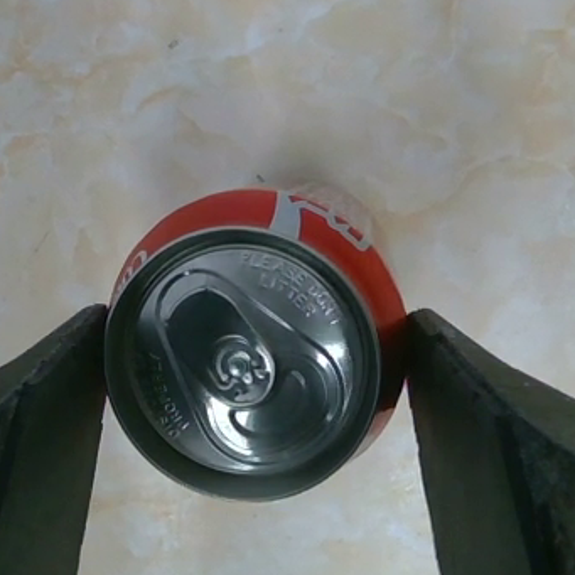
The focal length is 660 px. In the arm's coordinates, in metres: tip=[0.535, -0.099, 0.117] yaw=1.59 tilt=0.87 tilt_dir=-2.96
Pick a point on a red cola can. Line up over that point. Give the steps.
Red cola can: at (257, 326)
Where the gripper would land: (260, 326)
Offset right in the picture ≈ 0.005 m
Offset up in the picture ≈ 0.004 m
Picture right, in the arm's axes = (cos(yaw), sin(yaw)) = (cos(1.59), sin(1.59)) = (-0.019, 1.000)
Picture up, in the arm's axes = (-sin(yaw), cos(yaw)) = (-1.000, -0.019)
Move = offset right * picture right + offset up * picture up = 0.005 * (-0.019, 1.000) + 0.004 * (-1.000, -0.019) = (-0.004, 0.005) m
New position = tip + move = (0.535, -0.099) + (-0.004, 0.005) = (0.531, -0.094) m
Length of the move = sqrt((-0.004)^2 + 0.005^2) = 0.006 m
Lined up before moving (within 0.02 m)? 0.006 < 0.02, so yes
